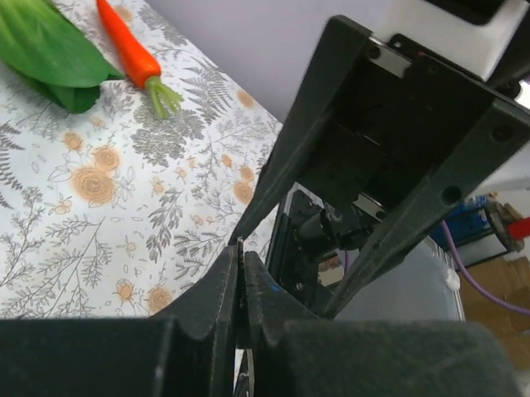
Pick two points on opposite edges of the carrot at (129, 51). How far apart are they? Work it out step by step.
Real span ≈ 17.5 cm
Endpoints: (97, 8), (175, 111)
Span in pixels = √((175 - 97)² + (111 - 8)²) = 129 px
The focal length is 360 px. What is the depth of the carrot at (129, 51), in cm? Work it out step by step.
Depth = focal length · real span / span in pixels = 360 · 17.5 / 129 = 48.8 cm
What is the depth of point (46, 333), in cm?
3.3
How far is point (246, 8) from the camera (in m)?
0.60
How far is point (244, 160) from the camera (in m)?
0.57
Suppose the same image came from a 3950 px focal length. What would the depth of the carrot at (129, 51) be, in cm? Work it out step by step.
Depth = focal length · real span / span in pixels = 3950 · 17.5 / 129 = 535.9 cm
